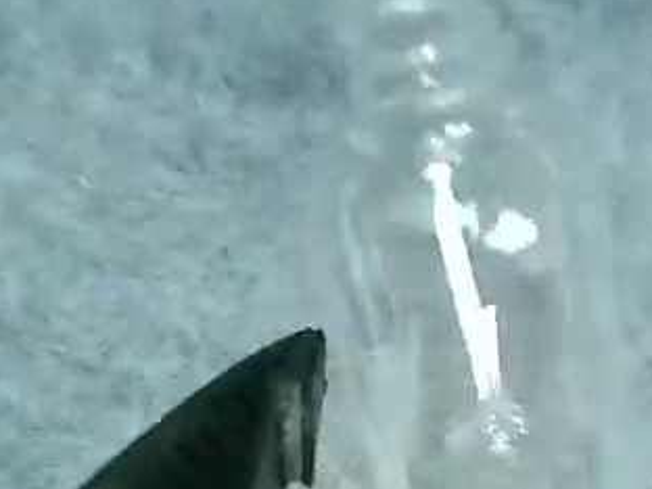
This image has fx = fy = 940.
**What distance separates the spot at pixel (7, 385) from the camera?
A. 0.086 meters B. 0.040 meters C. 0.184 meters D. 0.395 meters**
C

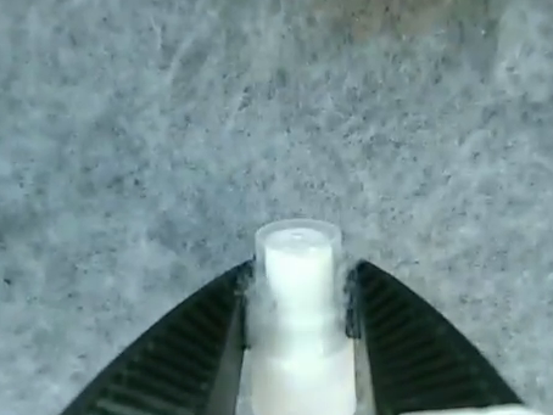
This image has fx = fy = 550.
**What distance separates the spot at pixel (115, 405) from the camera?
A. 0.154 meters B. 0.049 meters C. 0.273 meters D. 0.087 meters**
D

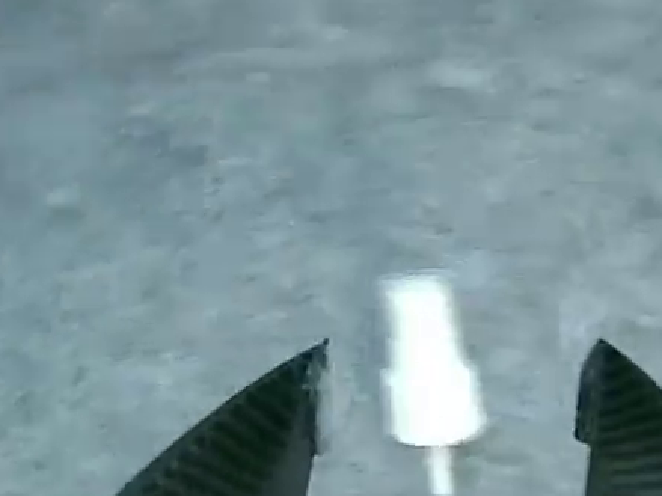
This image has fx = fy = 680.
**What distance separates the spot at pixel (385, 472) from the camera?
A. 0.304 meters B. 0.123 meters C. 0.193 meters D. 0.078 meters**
C

